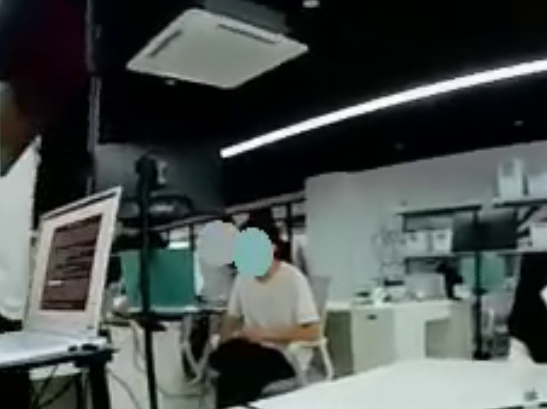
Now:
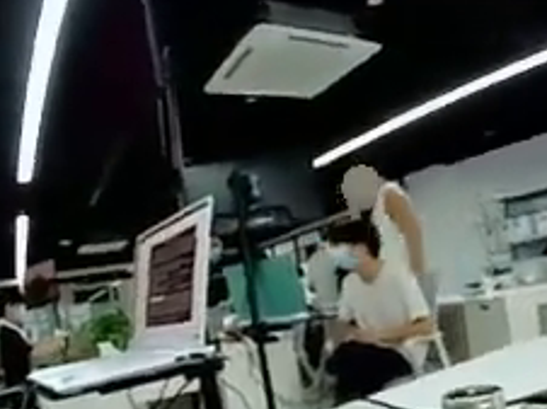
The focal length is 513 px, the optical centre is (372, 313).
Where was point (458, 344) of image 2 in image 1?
[342, 352]
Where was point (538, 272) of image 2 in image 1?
[429, 288]
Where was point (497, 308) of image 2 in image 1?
[384, 319]
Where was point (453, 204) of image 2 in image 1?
[353, 212]
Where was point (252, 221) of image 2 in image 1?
[154, 207]
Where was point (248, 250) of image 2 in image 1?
[146, 237]
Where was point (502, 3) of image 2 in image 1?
[436, 24]
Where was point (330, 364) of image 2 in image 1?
[213, 358]
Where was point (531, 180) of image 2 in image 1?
[433, 197]
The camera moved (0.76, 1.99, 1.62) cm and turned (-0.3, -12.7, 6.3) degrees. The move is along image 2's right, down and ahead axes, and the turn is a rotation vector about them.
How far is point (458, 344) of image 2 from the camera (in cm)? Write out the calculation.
Match in image 1: (342, 352)
Lens distortion: small
With the camera's turn undone = (342, 352) rotated by (0.3, 12.7, -6.3) degrees = (461, 347)
Disparity in x = 461 - 458 = 3 px, too small to triangulate
Depth: about 367.8 cm
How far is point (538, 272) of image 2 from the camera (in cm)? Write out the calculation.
Match in image 1: (429, 288)
Lens distortion: too large to triangulate
Depth: about 532.7 cm
